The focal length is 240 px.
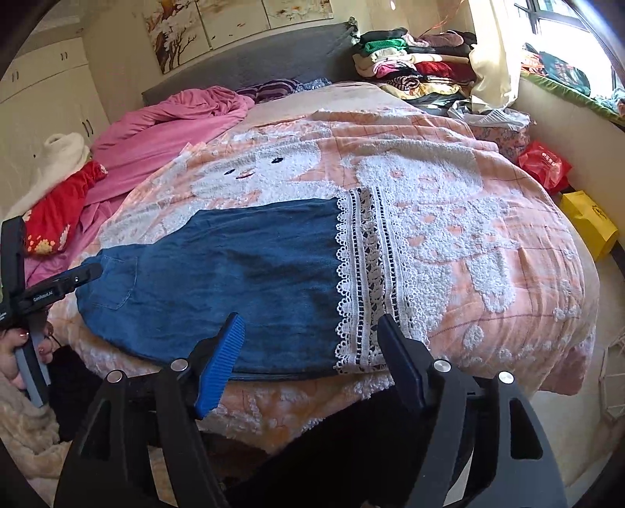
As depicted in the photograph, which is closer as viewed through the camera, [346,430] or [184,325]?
[346,430]

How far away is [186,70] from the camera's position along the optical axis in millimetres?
1544

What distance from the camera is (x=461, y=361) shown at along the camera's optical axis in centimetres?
15.8

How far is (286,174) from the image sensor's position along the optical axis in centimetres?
42.3

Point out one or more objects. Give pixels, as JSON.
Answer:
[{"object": "white lace hem", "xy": [367, 274]}]

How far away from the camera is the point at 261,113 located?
1.132 meters

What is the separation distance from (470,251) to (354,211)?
5.36 inches

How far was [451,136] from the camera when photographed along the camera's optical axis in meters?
0.394

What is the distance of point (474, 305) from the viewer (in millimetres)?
166

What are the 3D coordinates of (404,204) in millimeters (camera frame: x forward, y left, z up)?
(288, -121, 68)

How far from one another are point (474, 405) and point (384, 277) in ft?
0.462

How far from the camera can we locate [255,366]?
191mm

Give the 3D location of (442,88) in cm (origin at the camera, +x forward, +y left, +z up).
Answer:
(117.5, -92.5, 117.5)

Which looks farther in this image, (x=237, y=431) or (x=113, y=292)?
(x=113, y=292)

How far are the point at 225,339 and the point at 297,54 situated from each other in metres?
2.267

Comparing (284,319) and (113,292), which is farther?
(113,292)

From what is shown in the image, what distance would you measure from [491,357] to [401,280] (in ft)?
0.387

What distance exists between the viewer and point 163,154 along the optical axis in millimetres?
729
